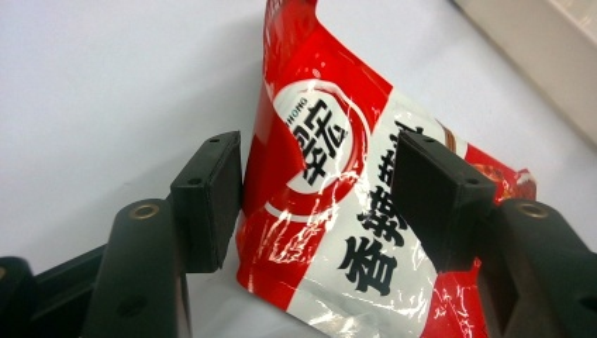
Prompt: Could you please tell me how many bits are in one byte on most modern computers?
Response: Eight bits

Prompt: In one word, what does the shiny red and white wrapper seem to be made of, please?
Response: Plastic

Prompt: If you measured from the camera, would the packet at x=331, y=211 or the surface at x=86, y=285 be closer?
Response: The nearer one is the surface at x=86, y=285.

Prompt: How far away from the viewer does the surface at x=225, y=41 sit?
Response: Close to 18.4 centimetres.

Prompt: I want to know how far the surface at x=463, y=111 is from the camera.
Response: The camera is 22.4 centimetres from the surface at x=463, y=111.

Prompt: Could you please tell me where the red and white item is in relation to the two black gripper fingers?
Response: It is between the two black gripper fingers.

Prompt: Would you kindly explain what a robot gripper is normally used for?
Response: A robot gripper is normally used for grasping and holding objects.

